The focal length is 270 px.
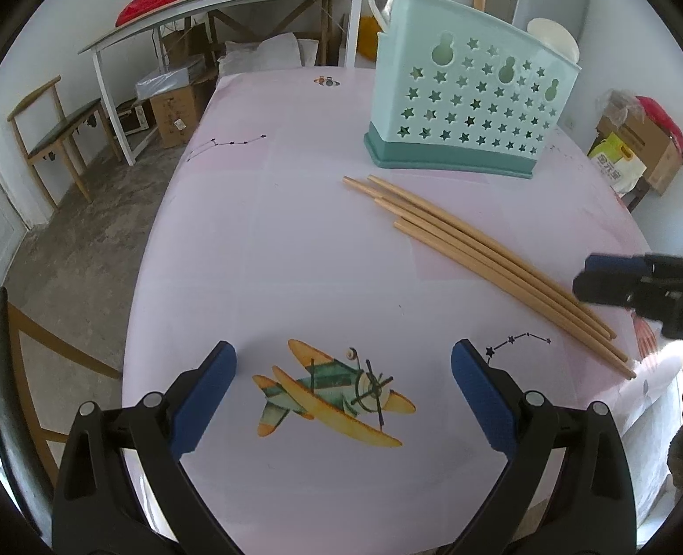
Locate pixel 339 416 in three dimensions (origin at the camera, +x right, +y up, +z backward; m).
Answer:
(-0.001, -0.059, -0.104)

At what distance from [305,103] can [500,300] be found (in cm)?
28.7

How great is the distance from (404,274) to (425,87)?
12.9 cm

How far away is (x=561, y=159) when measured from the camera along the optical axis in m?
0.278

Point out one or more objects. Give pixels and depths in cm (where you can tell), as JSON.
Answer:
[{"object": "utensil holder", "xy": [466, 100], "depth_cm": 15.2}, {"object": "white spoon", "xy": [554, 34]}, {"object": "chopsticks", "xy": [484, 263], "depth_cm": 15.3}, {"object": "printed aeroplane", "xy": [334, 395], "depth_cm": 10.9}]

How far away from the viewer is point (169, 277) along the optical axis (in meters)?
0.135

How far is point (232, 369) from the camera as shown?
4.18 inches

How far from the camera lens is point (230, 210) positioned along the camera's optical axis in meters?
0.165

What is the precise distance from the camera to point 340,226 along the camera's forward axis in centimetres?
16.1

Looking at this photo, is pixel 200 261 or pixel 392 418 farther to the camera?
pixel 200 261

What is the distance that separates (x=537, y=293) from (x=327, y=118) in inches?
9.79

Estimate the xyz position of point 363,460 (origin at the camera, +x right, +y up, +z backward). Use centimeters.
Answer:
(0.9, -7.6, -9.4)

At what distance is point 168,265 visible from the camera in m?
0.139

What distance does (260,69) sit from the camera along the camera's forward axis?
40.03 inches

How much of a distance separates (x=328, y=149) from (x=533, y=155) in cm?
20.4

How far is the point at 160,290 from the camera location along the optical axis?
130 millimetres

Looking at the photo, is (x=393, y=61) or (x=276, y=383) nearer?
(x=276, y=383)

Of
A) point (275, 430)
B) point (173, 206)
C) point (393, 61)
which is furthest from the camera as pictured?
point (173, 206)
